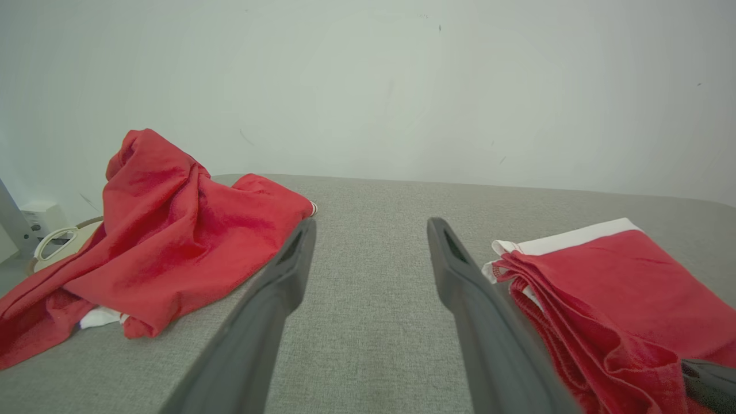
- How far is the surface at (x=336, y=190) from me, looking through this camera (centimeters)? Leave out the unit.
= 40.7
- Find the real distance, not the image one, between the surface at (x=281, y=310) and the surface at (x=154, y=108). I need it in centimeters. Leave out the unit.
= 69.5
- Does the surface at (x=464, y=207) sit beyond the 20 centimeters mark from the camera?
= yes
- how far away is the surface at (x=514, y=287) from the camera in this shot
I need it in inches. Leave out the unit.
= 7.8
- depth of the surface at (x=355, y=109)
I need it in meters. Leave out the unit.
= 0.569
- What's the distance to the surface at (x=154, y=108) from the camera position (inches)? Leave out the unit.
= 23.0
